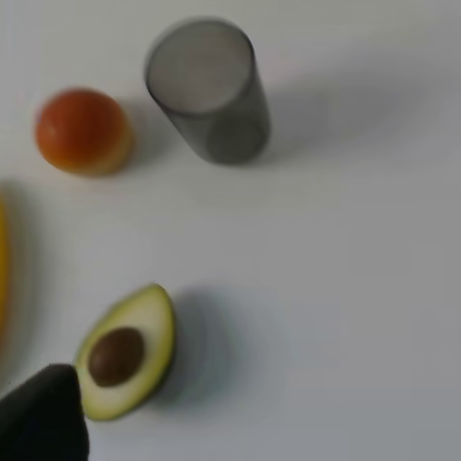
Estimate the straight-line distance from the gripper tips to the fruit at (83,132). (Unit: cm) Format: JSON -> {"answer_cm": 33.1}
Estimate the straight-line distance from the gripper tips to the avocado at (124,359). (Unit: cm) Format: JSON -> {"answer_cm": 26.2}
